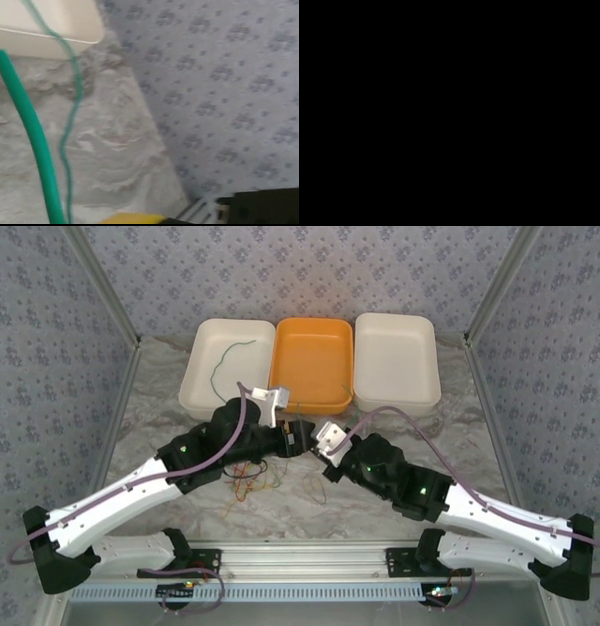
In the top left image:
Input: Report the depth value at the point at column 24, row 43. Roughly is fine. Say it as you would aloud.
Output: forty-three centimetres
Input: Let me know the depth of the point at column 242, row 103. Roughly is fine. Say it as you would aloud.
Output: sixty-seven centimetres
Input: Is the point at column 296, row 192 more in the foreground than the point at column 42, row 74? Write 1 for yes and 0 for no.
Output: 1
Input: Say which is more distant from the camera: the point at column 127, row 99 or the point at column 61, row 168.
Output: the point at column 127, row 99
Input: distance camera the point at column 243, row 44
Roughly is fine. Say it as you would aloud.
Output: sixty-five centimetres
Input: dist the point at column 61, row 168 to the point at column 42, row 74? Roughly is fine. Say it as you would aloud.
Output: sixteen centimetres
